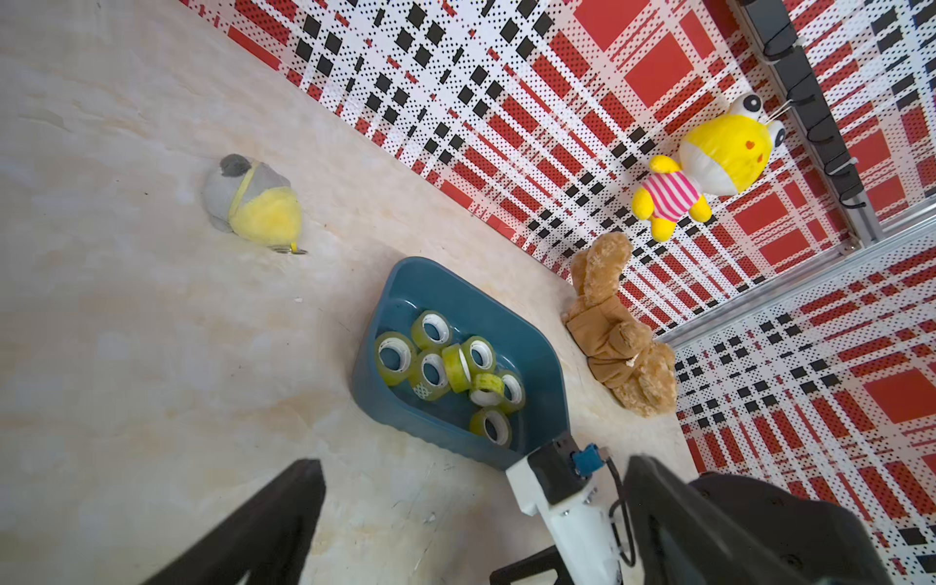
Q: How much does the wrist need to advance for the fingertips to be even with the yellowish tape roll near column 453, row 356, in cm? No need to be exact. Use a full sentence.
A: Along where the gripper points, the separation between its tips and the yellowish tape roll near column 453, row 356 is 23 cm.
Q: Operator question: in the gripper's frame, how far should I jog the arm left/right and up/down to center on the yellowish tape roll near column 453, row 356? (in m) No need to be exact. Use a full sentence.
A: Aligning the claw with the yellowish tape roll near column 453, row 356 in the gripper's frame takes 0.02 m to the left and 0.14 m down.
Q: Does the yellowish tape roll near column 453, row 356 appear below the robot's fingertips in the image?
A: No.
